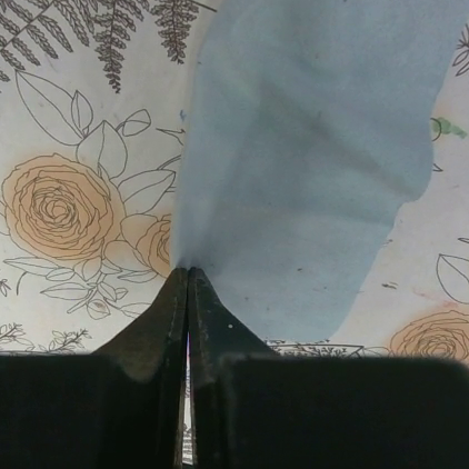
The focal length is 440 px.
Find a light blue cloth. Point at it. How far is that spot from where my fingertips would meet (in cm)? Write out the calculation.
Where the fingertips would meet: at (185, 282), depth ≈ 14.9 cm
Light blue cloth: at (328, 48), depth ≈ 11.2 cm
Ahead = object depth - fingertip depth = 11.2 - 14.9 = -3.7 cm
Right of the fingertips ≈ 3.7 cm
Down from the fingertips ≈ -6.5 cm
Straight-line distance = √(ahead² + right² + down²) = √((-3.7)² + 3.7² + (-6.5)²) = 8.3 cm
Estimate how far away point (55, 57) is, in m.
0.118
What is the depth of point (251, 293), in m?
0.154
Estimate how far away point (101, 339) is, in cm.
17.0
